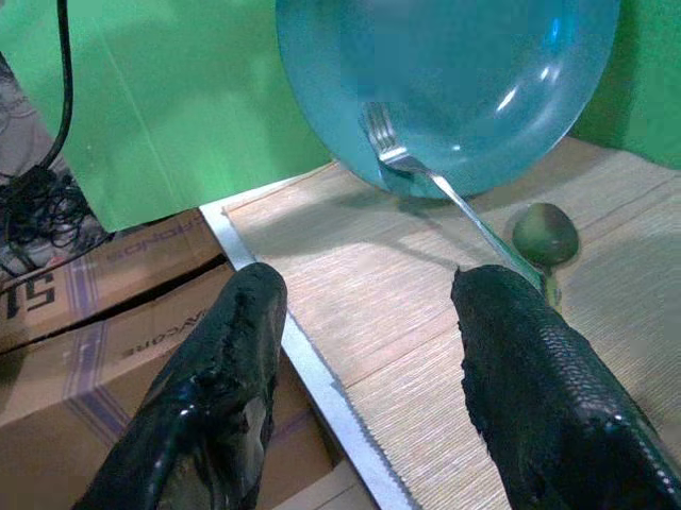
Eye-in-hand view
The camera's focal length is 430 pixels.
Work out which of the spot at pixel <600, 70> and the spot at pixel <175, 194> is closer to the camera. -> the spot at pixel <600, 70>
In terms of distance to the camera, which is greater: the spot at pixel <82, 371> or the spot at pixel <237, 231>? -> the spot at pixel <82, 371>
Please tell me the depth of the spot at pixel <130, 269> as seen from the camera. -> 71.3 cm
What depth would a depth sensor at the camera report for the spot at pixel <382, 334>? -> 25.8 cm
